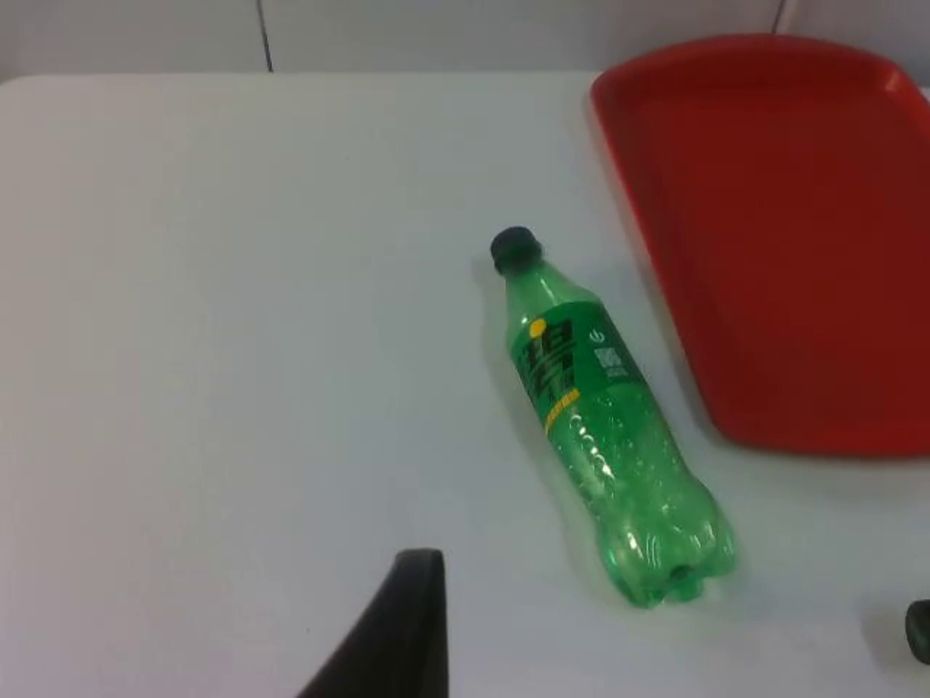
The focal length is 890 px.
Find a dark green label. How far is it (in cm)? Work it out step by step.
Location: (570, 368)
Edges: (523, 384), (618, 334)
Size in pixels = sqrt((618 - 523)**2 + (384 - 334)**2) = 107 px
Actual size ~ 5.8 cm
Distance from the camera = focal length * actual size / size in pixels = 890 * 5.8 / 107 = 48.2 cm
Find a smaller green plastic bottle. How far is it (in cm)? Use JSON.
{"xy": [603, 425], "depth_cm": 44.6}
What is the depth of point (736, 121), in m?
0.677
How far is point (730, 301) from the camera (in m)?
0.564
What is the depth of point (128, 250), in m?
0.579
